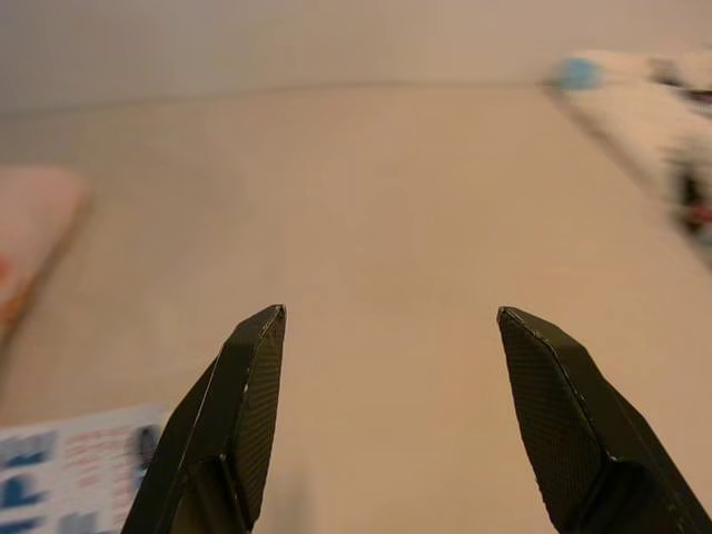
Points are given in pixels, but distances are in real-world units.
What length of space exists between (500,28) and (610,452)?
957 mm

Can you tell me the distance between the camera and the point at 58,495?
0.371 metres

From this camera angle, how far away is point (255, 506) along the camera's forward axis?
0.078 meters

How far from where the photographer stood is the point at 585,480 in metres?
0.072

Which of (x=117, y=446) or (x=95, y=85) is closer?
(x=117, y=446)

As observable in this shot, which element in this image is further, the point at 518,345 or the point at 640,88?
the point at 640,88

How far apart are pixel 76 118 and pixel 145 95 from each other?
13.7 centimetres

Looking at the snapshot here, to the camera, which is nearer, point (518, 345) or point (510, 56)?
point (518, 345)

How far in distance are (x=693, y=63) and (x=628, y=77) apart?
0.162 meters

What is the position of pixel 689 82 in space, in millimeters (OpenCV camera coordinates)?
(638, -347, 879)

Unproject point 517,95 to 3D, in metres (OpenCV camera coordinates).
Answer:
(0.316, -0.331, 0.896)

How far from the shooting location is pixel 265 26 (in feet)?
2.732

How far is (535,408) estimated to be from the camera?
0.295ft

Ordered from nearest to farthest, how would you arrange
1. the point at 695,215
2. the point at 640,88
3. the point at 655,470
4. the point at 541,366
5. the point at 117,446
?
the point at 655,470 < the point at 541,366 < the point at 117,446 < the point at 695,215 < the point at 640,88

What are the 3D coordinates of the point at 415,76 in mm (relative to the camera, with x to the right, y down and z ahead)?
(117, -375, 913)

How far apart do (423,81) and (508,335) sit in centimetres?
90.6

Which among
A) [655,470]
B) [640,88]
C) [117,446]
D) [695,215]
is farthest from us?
[640,88]

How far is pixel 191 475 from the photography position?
64 millimetres

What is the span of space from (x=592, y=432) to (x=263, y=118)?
847mm

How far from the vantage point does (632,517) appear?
0.220ft

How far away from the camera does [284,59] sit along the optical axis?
87.5 centimetres

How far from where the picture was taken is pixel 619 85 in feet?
2.779
